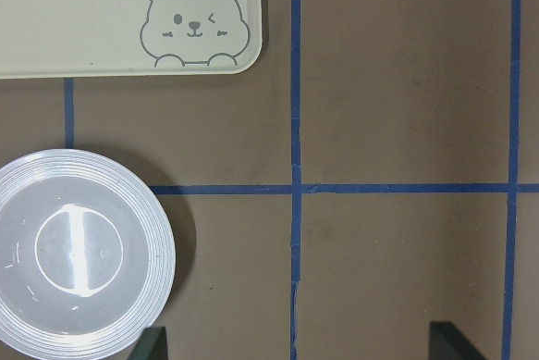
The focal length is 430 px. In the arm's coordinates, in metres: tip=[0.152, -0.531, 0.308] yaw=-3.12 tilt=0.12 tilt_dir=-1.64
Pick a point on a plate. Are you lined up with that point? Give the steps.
Plate: at (71, 248)
Going straight down, the gripper lands at: (273, 232)
Offset right in the picture ~ -0.221 m
Offset up in the picture ~ -0.011 m
Picture right, in the arm's axes = (cos(yaw), sin(yaw)) = (cos(-3.12), sin(-3.12)) = (-1.000, -0.022)
Picture up, in the arm's axes = (-sin(yaw), cos(yaw)) = (0.022, -1.000)
Move = offset right * picture right + offset up * picture up = -0.221 * (-1.000, -0.022) + (-0.011) * (0.022, -1.000) = (0.221, 0.016) m
Goal = tip + move = (0.152, -0.531) + (0.221, 0.016) = (0.373, -0.515) m
Length of the move = sqrt(0.221**2 + 0.016**2) = 0.222 m
Lined up (within 0.02 m)? 0.222 >= 0.02, so no
